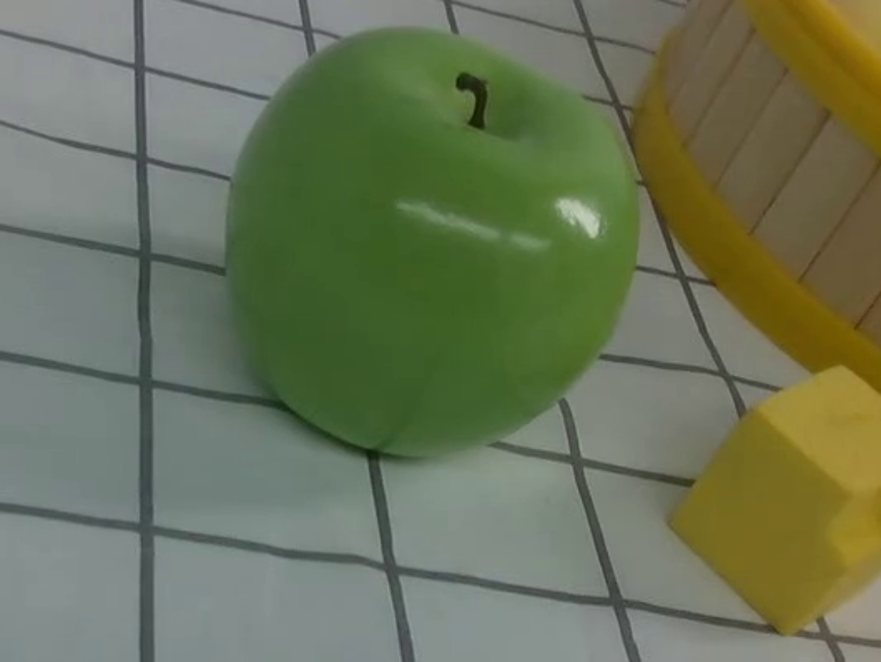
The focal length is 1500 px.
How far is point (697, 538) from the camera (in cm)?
31.2
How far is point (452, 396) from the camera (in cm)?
28.3
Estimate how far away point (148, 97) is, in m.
0.37
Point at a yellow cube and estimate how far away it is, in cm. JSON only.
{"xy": [825, 486], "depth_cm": 28.6}
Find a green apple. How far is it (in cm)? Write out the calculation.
Location: (433, 187)
Edges: (331, 432), (515, 63)
Span in pixels = sqrt((515 - 331)^2 + (432 - 63)^2) = 412 px
Actual span: about 7.7 cm
Distance = focal length * actual span / span in pixels = 1500 * 7.7 / 412 = 28.0 cm
